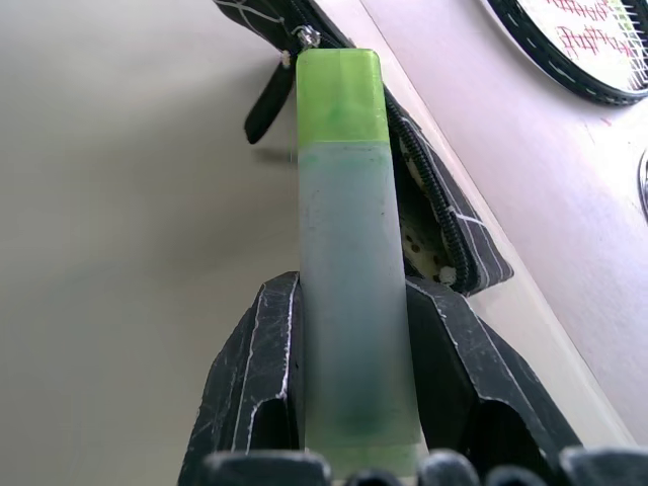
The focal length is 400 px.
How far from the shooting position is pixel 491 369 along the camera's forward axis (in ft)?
0.198

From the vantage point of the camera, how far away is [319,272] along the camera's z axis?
85 millimetres

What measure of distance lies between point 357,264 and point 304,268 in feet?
0.038

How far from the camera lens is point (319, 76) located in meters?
0.099

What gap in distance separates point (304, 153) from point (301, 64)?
0.083ft

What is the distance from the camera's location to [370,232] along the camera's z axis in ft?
0.289

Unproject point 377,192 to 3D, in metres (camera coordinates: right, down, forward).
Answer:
(0.013, -0.011, 0.091)

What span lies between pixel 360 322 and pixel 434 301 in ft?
0.051

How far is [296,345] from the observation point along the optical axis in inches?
2.70

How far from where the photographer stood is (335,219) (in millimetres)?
90

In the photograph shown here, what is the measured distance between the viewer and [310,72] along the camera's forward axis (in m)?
0.100

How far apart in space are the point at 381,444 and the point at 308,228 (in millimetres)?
47

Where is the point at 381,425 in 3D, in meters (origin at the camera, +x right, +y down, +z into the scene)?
(0.012, 0.036, 0.078)

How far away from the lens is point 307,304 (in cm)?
8.3

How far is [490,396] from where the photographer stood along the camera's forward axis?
0.185ft

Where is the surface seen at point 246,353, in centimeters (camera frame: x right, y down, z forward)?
(-1.1, 1.7, 6.3)

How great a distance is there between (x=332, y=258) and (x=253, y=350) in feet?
0.099
